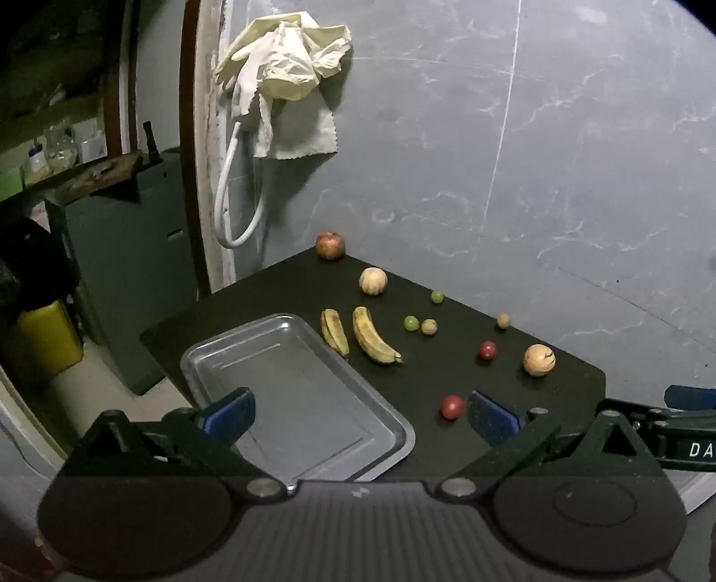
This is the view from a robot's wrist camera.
<question>If I'm looking through this camera, how far away is point <446, 195>?</question>
<answer>22.0 inches</answer>
<question>Say the depth of point <613, 477>.</question>
<answer>1.9 inches</answer>
<question>Does point <330, 126> fall at a range of less than 10 inches from the camera? (Y/N)</question>
<answer>N</answer>
<question>Of the two, point <617, 155> and point <490, 305>, which one is farther back?</question>
<answer>point <490, 305></answer>
